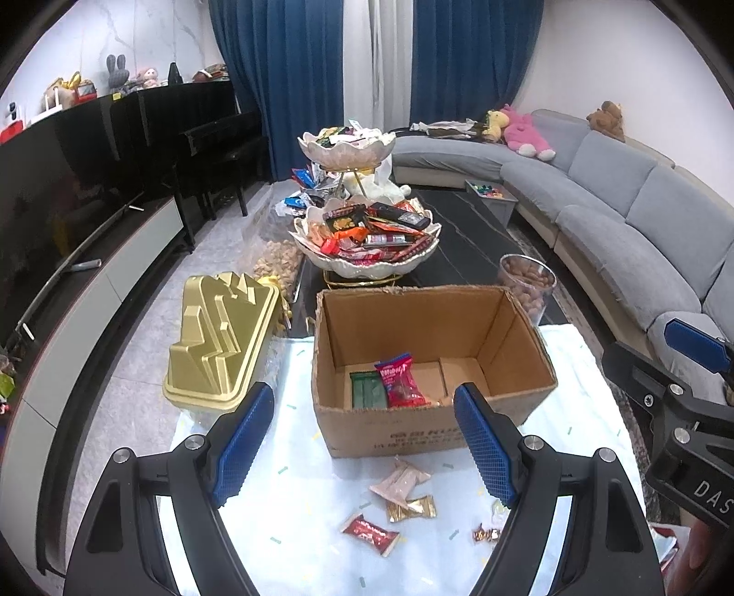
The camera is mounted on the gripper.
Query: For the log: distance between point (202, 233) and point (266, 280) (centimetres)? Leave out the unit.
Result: 163.3
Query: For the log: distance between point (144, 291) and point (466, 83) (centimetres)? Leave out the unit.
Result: 289.7
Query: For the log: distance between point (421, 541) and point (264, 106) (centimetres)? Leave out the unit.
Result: 279.1
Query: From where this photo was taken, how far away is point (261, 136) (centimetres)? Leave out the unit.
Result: 198.7
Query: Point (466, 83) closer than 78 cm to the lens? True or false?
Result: false
